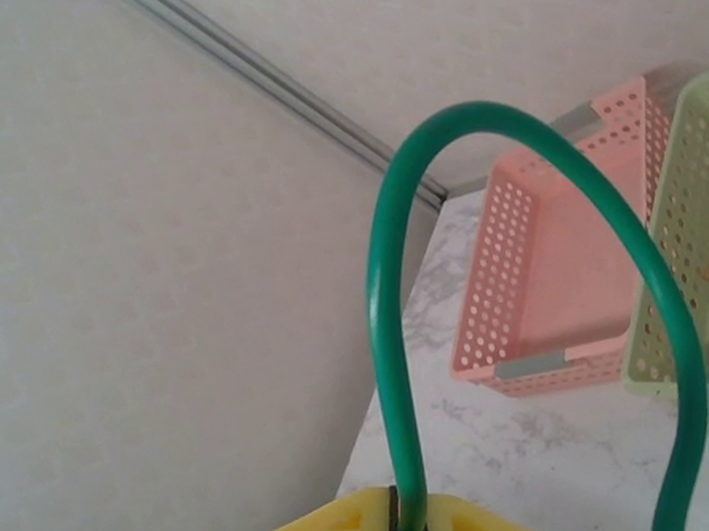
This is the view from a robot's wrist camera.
Q1. Give me the depth of the spot at [424, 56]. (Unit: centimeters) Digits only.
A1. 75.1

Q2. Range to the spot at [437, 200] (centimeters)? Digits only.
A2. 103.4

Q3. Estimate the camera's range to the spot at [418, 8]. (Unit: centimeters) Digits only.
A3. 68.2

